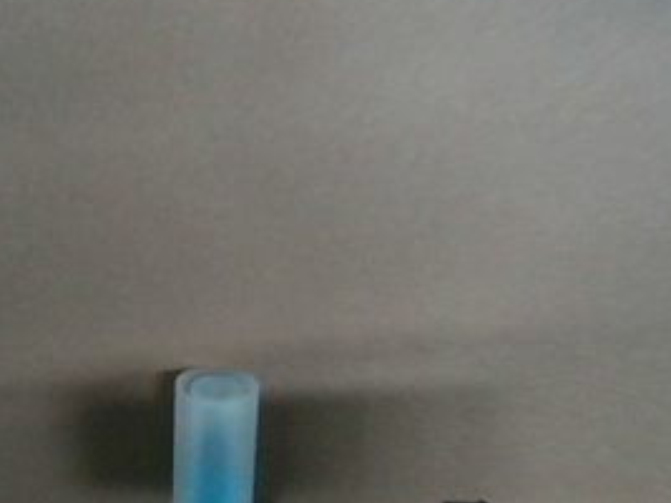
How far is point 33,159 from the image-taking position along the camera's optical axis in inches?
6.73

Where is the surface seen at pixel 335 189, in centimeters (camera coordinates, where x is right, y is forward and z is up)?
(0.0, 17.7, 1.1)

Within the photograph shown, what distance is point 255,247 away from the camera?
180mm

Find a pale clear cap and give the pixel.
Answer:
(214, 441)

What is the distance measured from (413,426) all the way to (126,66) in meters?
0.088

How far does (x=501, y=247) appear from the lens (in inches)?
7.20

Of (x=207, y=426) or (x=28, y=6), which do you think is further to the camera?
(x=207, y=426)

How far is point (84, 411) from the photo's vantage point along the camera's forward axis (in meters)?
0.188

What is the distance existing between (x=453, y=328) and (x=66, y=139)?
80 mm

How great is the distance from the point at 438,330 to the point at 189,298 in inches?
1.85

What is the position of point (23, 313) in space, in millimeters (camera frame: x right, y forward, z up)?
(-59, 181, -12)

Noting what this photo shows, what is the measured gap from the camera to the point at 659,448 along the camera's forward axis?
199mm

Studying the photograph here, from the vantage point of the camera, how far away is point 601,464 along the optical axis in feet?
0.653

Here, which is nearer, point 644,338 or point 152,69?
point 152,69

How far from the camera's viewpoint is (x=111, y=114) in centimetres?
16.9

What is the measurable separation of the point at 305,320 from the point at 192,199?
3.1 cm

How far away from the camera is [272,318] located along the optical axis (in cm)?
18.4
